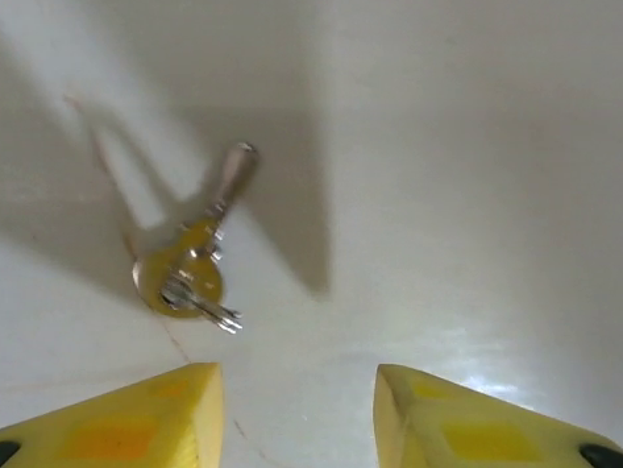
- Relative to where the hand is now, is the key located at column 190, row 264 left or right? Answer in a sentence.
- With respect to the fingers, the key located at column 190, row 264 is located on the left.
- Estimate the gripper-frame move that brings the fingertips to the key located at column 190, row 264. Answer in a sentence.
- The hand-frame displacement from the fingertips to the key located at column 190, row 264 is 2.0 cm to the left, 2.2 cm up and 0.7 cm forward.
